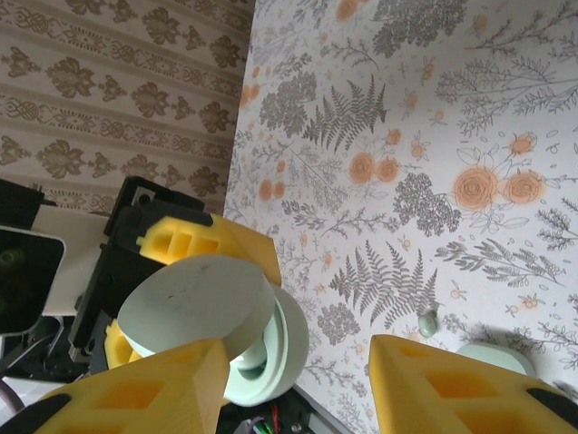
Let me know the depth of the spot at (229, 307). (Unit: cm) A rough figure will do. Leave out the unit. 10
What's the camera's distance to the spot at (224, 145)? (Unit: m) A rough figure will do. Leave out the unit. 0.80
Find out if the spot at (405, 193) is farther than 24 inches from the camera no
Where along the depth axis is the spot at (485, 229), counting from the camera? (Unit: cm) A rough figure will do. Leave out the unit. 33
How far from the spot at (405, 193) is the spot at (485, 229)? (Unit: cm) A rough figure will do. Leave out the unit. 10
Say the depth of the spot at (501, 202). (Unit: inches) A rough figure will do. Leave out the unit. 13
